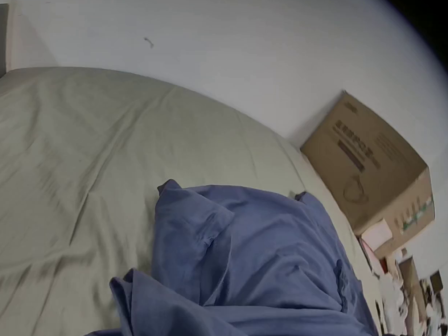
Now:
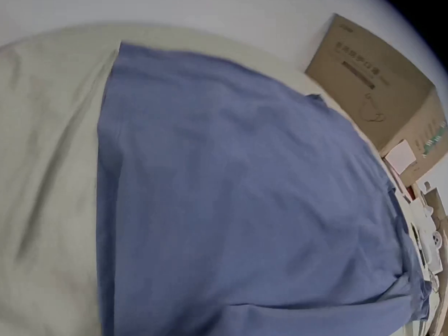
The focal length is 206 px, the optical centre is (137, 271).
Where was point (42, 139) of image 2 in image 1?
[47, 229]
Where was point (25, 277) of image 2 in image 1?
out of view
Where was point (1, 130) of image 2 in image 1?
[11, 199]
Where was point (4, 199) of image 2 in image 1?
[11, 283]
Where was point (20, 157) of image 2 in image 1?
[26, 242]
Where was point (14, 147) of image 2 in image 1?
[22, 227]
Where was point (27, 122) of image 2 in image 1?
[35, 200]
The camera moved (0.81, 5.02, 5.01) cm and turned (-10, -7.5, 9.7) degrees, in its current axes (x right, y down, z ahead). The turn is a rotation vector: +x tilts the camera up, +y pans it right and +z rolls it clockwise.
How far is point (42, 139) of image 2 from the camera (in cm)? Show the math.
Same point in image 1: (47, 229)
Lens distortion: too large to triangulate
Depth ≈ 14.0 cm
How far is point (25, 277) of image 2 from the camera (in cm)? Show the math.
Same point in image 1: out of view, so can't triangulate
Depth ≈ 11.3 cm
